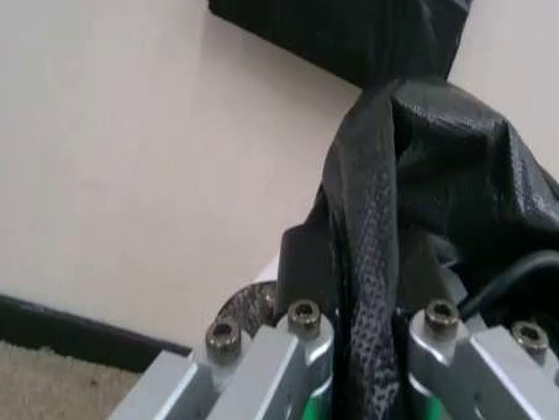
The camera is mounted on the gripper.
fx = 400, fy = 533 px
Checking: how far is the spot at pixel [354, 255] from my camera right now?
10.4 cm
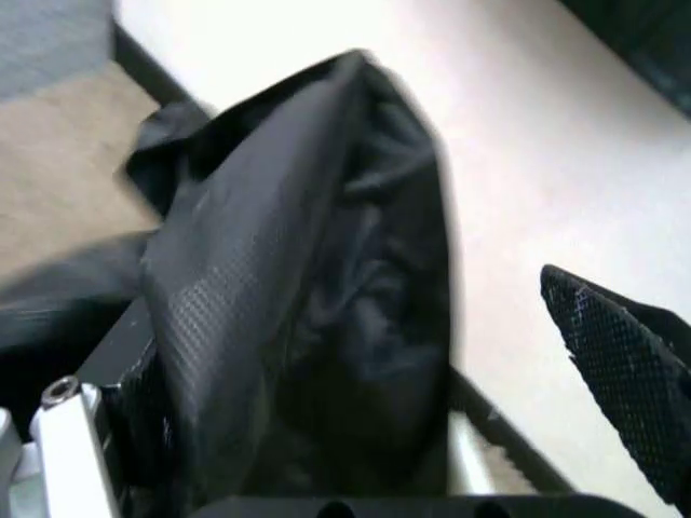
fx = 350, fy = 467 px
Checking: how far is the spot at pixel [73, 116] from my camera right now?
52.7 cm
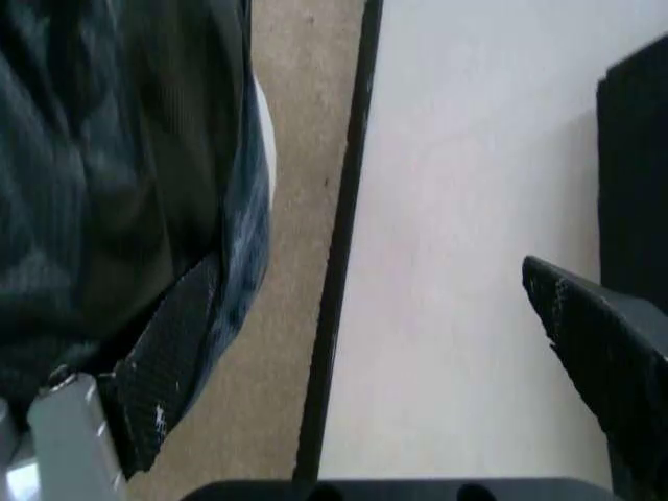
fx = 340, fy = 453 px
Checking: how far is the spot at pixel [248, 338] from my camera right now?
50.6 cm
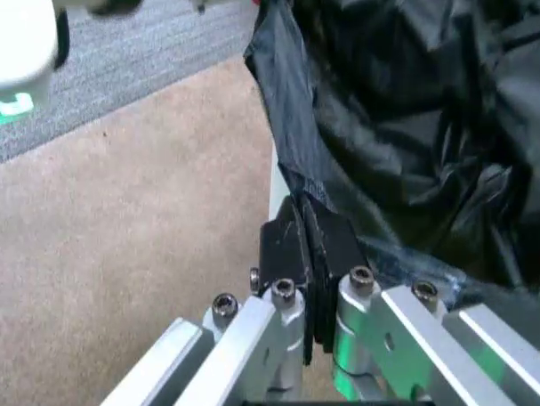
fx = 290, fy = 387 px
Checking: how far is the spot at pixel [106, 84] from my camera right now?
61.6 cm
